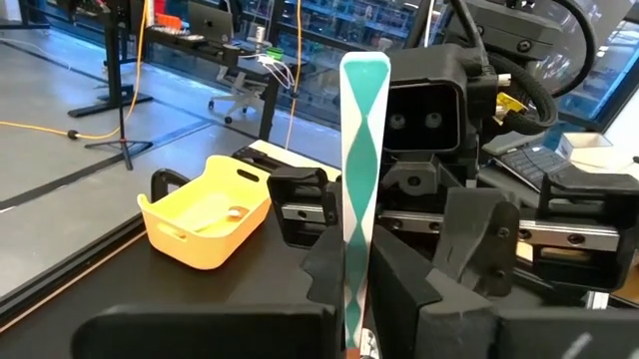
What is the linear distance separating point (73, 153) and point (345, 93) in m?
2.497

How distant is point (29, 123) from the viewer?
216.6 centimetres

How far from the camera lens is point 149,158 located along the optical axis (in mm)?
2190

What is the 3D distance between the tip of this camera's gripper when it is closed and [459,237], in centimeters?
5.9

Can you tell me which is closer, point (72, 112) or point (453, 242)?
point (453, 242)

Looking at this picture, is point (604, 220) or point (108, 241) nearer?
point (604, 220)

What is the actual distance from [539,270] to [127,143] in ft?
8.390

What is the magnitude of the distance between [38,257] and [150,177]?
0.773m

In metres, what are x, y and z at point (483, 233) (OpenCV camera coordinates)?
(0.070, 0.022, 0.140)

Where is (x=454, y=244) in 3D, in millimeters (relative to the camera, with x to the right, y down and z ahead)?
(57, 27, 140)

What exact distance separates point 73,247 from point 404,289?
178.8 cm

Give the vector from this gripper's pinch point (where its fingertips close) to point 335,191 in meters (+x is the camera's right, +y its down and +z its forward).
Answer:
(-0.003, -0.014, 0.070)

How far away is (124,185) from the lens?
1.878m

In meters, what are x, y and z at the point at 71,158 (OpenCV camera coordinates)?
(-1.544, -0.153, 1.966)

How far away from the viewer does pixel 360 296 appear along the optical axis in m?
0.096

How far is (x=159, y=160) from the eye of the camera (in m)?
2.200

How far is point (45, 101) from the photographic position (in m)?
2.465

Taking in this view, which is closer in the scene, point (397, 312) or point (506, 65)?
point (397, 312)

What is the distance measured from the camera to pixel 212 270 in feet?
1.524

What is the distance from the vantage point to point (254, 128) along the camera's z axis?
3.031m

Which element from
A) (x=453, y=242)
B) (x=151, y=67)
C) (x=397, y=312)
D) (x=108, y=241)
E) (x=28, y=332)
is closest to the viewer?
(x=397, y=312)

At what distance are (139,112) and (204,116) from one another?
530 mm

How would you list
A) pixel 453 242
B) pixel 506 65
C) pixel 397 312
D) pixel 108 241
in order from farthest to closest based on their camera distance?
pixel 108 241
pixel 506 65
pixel 453 242
pixel 397 312

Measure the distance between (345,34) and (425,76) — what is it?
3485 mm

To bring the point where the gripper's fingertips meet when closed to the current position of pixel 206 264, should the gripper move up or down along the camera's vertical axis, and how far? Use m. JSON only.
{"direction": "down", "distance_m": 0.096}

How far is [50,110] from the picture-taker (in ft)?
7.778

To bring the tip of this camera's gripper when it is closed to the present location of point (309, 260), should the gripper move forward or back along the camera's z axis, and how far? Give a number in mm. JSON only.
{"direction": "back", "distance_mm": 32}
